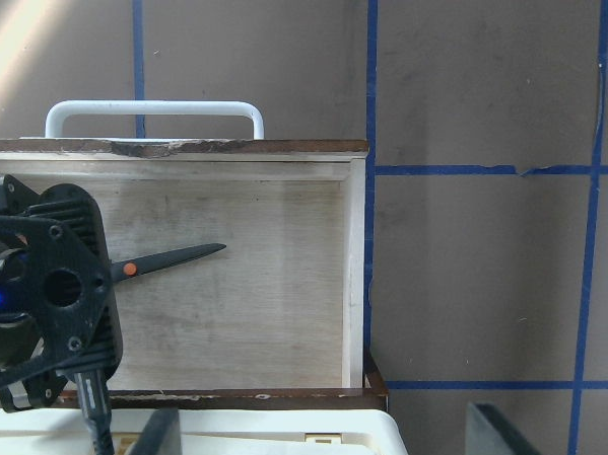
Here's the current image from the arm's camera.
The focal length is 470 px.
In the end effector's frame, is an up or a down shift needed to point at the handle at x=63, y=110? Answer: up
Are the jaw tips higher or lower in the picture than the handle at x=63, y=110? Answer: lower
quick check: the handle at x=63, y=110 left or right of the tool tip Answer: left
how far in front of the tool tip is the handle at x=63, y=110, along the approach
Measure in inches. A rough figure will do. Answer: roughly 8 inches
